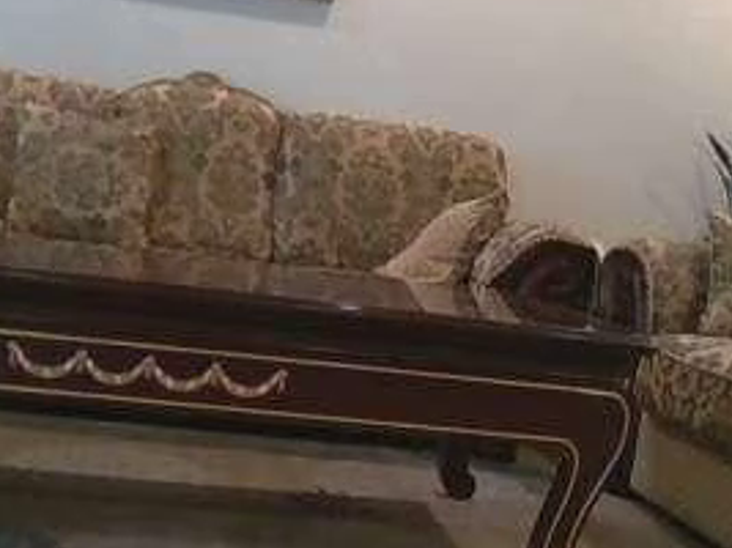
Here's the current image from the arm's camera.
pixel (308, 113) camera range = 360.3cm
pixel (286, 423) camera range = 290.9cm
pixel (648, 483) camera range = 265.3cm
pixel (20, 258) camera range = 179.4cm
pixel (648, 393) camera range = 259.2cm
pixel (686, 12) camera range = 403.7cm
